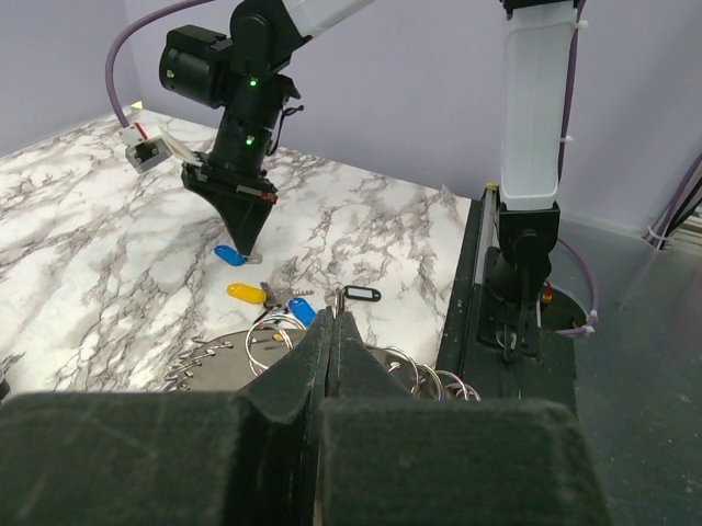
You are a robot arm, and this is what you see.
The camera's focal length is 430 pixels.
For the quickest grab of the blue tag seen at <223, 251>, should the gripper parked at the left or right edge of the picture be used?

Left.

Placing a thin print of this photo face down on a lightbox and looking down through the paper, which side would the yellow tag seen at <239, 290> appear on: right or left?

Right.

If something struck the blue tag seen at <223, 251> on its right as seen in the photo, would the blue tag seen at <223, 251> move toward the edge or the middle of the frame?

The edge.

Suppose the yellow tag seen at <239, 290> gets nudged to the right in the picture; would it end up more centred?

Yes.

